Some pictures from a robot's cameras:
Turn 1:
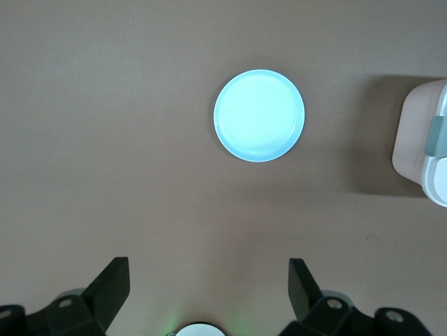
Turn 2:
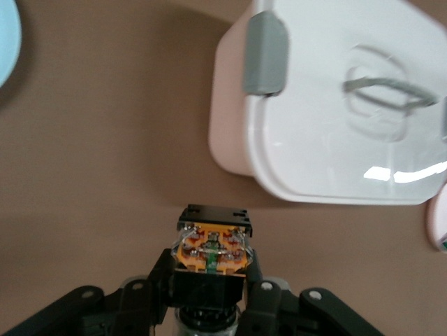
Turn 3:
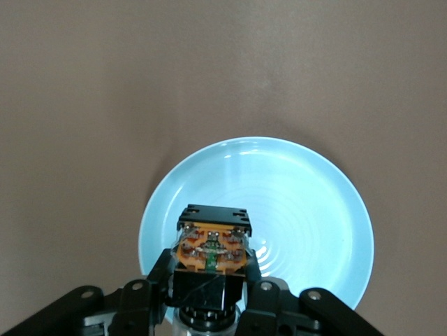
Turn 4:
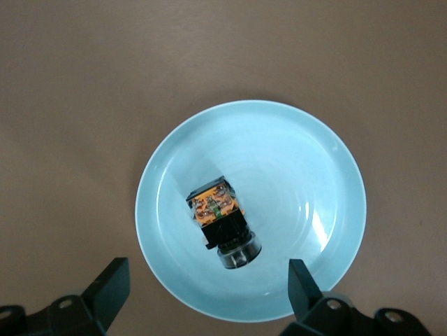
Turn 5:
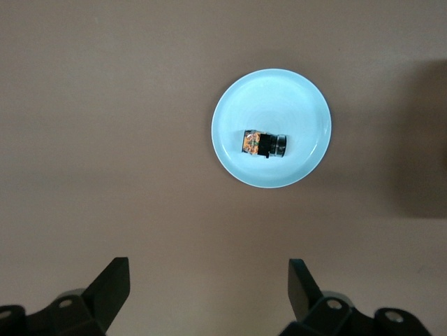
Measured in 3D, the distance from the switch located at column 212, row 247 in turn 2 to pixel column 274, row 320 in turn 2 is 47 mm.
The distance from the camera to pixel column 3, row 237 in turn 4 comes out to 234 mm.
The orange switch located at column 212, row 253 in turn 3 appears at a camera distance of 132 mm.
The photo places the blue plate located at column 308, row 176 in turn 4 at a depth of 227 mm.
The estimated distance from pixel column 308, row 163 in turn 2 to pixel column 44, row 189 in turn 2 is 265 mm.
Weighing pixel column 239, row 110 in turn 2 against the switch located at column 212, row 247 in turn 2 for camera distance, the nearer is the switch located at column 212, row 247 in turn 2.
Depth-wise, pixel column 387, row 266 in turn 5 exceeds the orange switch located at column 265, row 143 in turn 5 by 81 mm.
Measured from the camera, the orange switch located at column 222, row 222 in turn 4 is 205 mm away.
